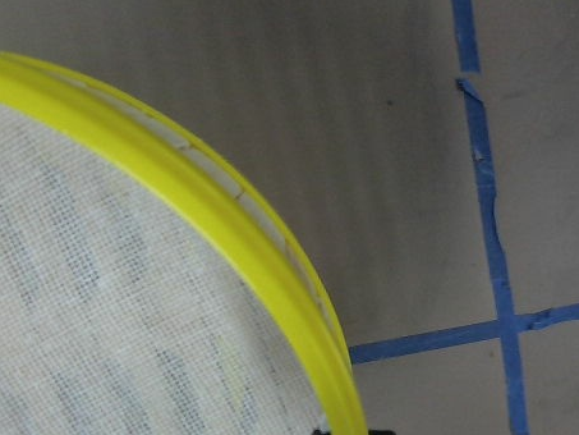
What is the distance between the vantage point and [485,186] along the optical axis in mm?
301

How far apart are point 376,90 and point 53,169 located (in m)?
0.181

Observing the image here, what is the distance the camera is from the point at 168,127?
11.9 cm

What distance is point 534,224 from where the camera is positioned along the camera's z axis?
11.96 inches

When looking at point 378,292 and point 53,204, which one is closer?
point 53,204

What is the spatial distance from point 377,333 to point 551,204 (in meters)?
0.113

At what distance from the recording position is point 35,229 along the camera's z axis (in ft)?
0.534

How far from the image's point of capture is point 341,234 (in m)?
0.303

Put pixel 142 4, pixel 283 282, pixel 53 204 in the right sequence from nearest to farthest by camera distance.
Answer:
pixel 283 282, pixel 53 204, pixel 142 4

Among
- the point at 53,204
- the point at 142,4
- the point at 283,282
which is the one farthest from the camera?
the point at 142,4

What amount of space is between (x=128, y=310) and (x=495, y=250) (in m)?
0.207

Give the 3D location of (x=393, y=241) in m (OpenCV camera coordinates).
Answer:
(0.054, 0.012, 0.304)

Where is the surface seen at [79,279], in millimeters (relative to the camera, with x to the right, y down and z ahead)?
(-58, 17, 165)

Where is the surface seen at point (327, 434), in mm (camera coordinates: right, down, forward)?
(10, 56, 149)

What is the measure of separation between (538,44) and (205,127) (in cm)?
17.1

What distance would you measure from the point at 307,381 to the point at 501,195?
0.613 feet

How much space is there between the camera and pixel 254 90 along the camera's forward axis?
0.970 ft

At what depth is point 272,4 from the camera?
292 millimetres

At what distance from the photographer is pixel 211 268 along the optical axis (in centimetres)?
15.7

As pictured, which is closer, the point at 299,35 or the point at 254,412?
the point at 254,412

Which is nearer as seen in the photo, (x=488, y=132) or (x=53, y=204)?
(x=53, y=204)

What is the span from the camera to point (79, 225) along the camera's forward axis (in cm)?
16.1

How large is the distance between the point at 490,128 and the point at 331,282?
0.112 m
